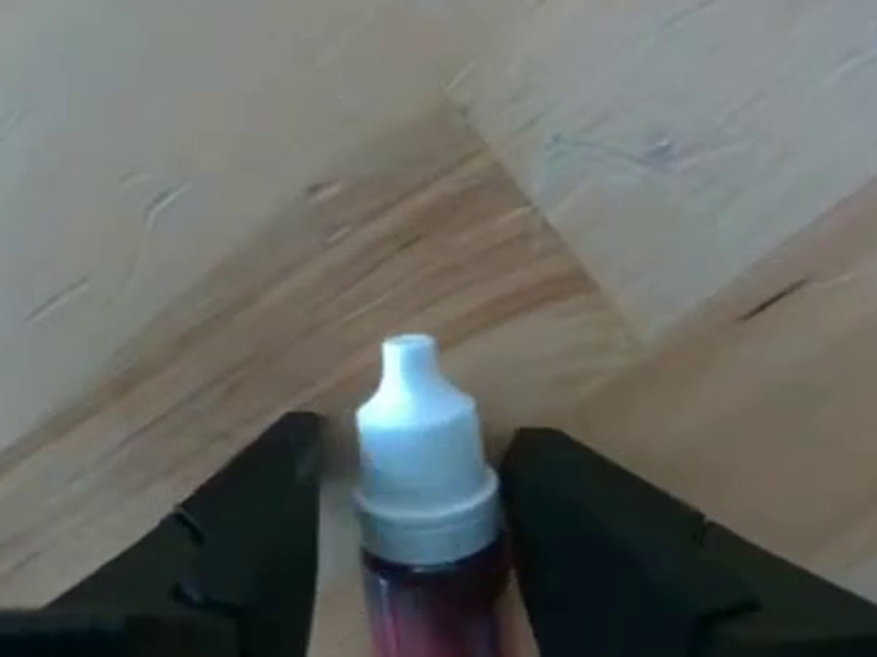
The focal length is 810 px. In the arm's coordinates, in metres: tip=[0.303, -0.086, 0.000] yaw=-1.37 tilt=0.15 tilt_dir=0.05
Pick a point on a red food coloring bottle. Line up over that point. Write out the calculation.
Red food coloring bottle: at (433, 600)
Going straight down, the gripper lands at: (421, 451)
Gap right in the picture ≈ 0.000 m
Gap up in the picture ≈ -0.012 m
Picture right, in the arm's axes = (cos(yaw), sin(yaw)) = (cos(-1.37), sin(-1.37)) = (0.199, -0.980)
Picture up, in the arm's axes = (-sin(yaw), cos(yaw)) = (0.980, 0.199)
Move = gap right × picture right + gap up × picture up = 0.000 × (0.199, -0.980) + (-0.012) × (0.980, 0.199) = (-0.012, -0.002) m
Goal = tip + move = (0.303, -0.086) + (-0.012, -0.002) = (0.291, -0.088) m
Length of the move = √((-0.012)² + (-0.002)²) = 0.012 m
Already lined up (within 0.02 m)? 0.012 < 0.02, so yes
